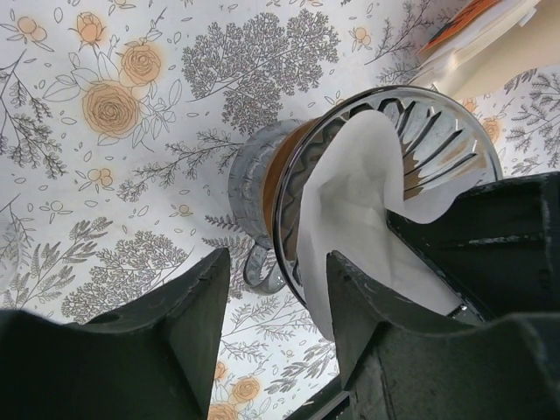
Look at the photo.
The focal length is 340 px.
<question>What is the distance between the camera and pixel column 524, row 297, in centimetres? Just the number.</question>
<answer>13.1</answer>
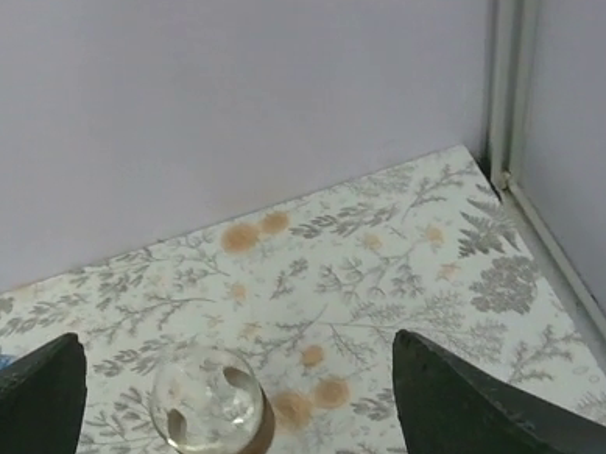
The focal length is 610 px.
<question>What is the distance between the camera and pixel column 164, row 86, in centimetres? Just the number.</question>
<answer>52.3</answer>
